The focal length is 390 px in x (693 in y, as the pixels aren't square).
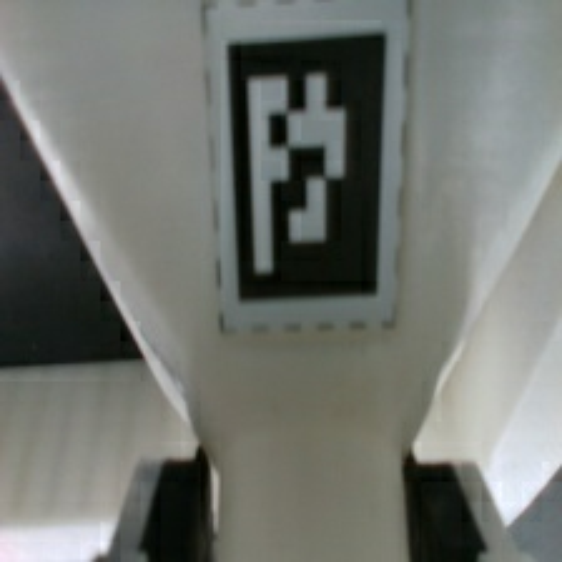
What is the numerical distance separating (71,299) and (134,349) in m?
0.021

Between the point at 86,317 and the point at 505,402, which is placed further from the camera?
the point at 86,317

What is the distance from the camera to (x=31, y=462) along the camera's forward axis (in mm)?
124

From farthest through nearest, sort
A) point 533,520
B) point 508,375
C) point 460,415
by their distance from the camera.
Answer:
point 533,520
point 460,415
point 508,375

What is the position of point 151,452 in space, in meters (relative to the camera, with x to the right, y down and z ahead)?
(-0.041, 0.031, 0.123)

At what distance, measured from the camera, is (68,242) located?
0.108 meters

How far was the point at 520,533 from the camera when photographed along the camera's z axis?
0.212 metres

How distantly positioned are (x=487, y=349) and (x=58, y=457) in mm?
125

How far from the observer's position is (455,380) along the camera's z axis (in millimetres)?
115

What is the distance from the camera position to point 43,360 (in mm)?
133

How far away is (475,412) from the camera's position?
106 mm

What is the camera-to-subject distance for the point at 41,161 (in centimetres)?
9.6

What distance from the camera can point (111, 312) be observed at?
0.402ft

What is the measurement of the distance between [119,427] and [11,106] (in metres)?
0.062

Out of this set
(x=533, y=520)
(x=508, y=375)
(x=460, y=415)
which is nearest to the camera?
(x=508, y=375)

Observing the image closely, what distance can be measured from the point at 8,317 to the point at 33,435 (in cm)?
2.3

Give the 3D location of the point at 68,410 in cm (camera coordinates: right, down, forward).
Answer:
(-7.0, 2.5, 13.0)

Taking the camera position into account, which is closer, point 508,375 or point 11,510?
point 508,375

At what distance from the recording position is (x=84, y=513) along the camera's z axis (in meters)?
0.118

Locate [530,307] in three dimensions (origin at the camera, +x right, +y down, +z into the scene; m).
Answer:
(0.050, 0.004, 0.081)

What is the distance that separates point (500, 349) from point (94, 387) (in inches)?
4.75

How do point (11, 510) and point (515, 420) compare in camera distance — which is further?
point (11, 510)
